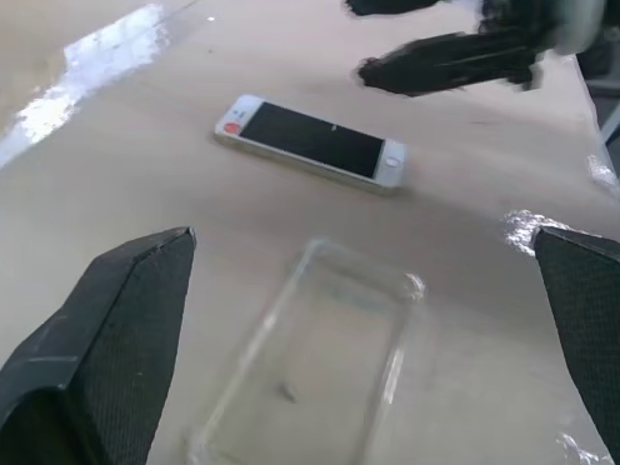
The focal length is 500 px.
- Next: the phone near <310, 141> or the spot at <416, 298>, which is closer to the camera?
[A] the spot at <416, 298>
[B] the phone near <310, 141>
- [A] the spot at <416, 298>
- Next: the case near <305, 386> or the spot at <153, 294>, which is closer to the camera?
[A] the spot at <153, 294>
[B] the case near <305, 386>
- [A] the spot at <153, 294>
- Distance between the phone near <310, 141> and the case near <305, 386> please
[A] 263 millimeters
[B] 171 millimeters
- [B] 171 millimeters
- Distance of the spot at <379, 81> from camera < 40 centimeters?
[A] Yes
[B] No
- [A] Yes
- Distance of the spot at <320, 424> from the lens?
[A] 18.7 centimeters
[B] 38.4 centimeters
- [A] 18.7 centimeters
